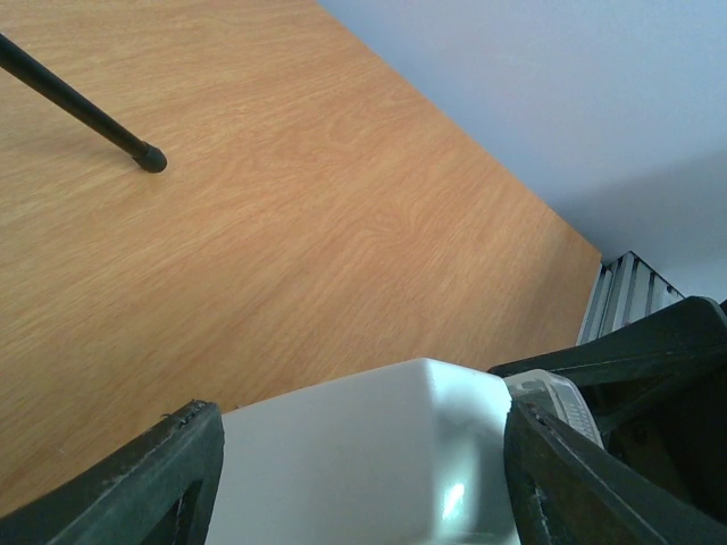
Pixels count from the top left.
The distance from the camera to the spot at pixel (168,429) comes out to 7.7 cm.
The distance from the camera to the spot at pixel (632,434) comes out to 17.3 cm.
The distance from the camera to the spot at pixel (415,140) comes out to 53.6 cm.
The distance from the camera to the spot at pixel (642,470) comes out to 16.8 cm.
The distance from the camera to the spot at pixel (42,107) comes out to 32.8 cm.
